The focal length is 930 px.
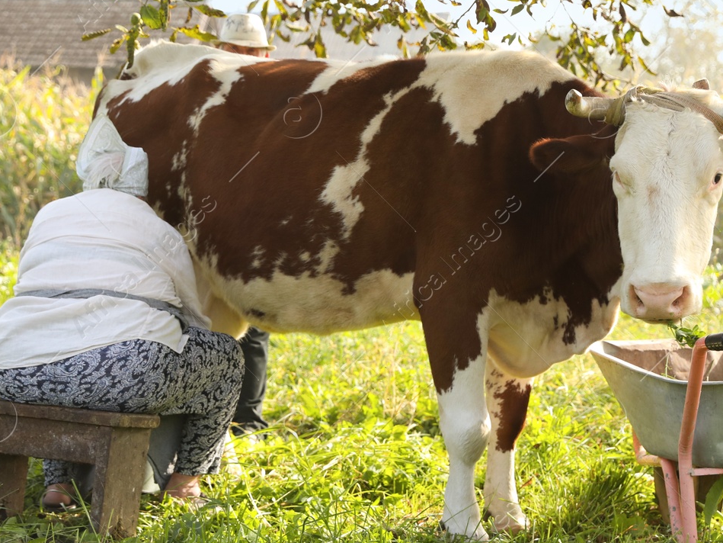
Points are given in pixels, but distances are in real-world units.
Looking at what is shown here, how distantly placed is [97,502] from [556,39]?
9.24ft

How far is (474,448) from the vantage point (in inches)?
138

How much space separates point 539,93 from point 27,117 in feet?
32.9

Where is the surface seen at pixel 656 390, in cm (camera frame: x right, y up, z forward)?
(100, -41, 309)

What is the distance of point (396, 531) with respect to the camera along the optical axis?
11.7ft

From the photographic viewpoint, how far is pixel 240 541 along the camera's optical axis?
3273 mm

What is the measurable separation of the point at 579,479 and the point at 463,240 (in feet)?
4.14

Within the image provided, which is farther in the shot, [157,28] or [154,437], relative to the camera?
[154,437]

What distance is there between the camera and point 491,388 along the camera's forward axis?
4.03m

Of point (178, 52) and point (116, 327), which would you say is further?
point (178, 52)

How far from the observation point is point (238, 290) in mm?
4295

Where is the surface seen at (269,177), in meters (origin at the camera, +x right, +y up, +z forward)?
(-0.41, 0.42, 4.18)

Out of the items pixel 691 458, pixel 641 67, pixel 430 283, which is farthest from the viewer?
pixel 641 67

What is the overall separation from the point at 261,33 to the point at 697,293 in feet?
11.9

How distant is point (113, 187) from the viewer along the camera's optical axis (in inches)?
165

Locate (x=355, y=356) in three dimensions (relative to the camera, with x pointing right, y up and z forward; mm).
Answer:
(-36, -554, 6073)

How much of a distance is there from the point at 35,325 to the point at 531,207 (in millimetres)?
1889

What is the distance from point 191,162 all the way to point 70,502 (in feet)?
5.32

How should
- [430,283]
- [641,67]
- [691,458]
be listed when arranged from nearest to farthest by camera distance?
[691,458]
[430,283]
[641,67]

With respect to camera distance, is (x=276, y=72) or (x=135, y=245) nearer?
(x=135, y=245)

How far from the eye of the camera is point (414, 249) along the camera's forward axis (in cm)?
377

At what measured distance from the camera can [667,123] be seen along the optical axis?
3088mm

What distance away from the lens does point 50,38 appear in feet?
79.0
